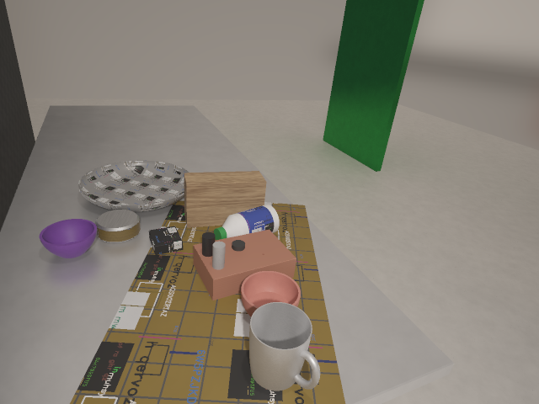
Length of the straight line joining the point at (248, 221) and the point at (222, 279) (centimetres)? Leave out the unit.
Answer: 16.6
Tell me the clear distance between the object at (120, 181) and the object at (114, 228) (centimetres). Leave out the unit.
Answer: 0.9
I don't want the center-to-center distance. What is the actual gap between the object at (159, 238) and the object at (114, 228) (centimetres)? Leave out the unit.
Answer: 2.7
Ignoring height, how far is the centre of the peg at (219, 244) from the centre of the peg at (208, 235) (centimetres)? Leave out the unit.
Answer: 4.1
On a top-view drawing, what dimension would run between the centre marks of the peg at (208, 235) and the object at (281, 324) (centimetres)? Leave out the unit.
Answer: 22.8
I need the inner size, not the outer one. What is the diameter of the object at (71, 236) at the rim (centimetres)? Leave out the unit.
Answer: 8.5
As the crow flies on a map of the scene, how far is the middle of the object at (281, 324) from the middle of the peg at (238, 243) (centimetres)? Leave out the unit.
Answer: 22.9
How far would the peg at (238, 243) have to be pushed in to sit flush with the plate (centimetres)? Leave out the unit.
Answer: 0.9
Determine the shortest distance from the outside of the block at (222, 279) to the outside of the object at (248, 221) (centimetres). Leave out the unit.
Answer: 0.6
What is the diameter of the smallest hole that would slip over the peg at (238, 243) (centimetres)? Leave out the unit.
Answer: 2.5
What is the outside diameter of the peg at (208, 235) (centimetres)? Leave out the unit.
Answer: 2.3
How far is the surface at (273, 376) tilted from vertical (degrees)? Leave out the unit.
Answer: 5
